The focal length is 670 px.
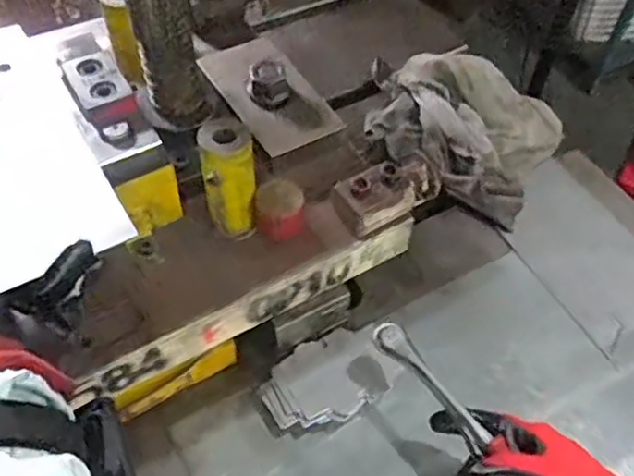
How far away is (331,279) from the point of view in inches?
23.41

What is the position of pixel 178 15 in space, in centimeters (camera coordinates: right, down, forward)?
(-10.2, -16.6, 51.5)

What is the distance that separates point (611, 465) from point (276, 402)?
31.4 centimetres

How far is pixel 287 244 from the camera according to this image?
0.578 metres

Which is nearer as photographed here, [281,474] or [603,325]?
[281,474]

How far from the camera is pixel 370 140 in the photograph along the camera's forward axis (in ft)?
2.676

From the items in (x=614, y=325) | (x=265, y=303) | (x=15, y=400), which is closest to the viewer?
(x=15, y=400)

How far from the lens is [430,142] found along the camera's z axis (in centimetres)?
80.3

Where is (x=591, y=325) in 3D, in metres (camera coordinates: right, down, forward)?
(0.287, 0.092, 0.684)

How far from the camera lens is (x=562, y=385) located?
0.640 metres

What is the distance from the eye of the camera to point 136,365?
1.713 feet

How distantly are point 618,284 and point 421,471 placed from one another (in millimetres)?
312

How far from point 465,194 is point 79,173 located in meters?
0.419

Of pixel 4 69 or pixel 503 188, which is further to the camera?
pixel 503 188

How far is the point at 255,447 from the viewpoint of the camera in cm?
60.8

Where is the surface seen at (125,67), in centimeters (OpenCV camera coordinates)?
(-17.7, -15.9, 64.5)

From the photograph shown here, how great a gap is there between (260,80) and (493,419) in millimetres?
365

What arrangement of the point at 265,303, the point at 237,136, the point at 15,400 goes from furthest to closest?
the point at 265,303
the point at 237,136
the point at 15,400

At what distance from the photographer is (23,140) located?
1.715 ft

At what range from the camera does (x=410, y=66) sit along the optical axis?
82.6 cm

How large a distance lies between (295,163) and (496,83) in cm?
35.4

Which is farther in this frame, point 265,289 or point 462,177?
point 462,177

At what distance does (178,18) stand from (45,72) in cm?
12.9
